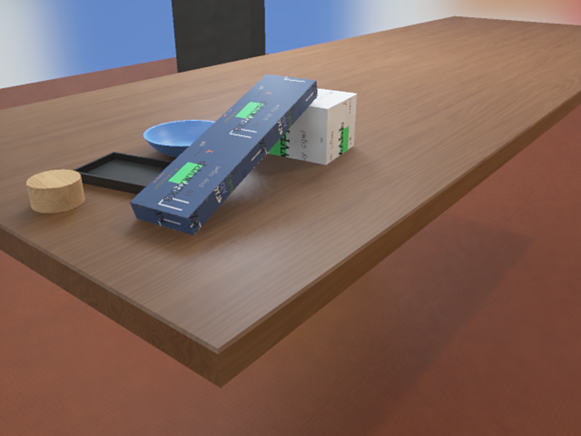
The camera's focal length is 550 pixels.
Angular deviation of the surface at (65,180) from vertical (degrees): 88
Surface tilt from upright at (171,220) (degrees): 17
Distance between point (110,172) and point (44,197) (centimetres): 10.0
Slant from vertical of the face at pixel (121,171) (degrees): 90
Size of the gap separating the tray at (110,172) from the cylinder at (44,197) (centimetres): 2.3
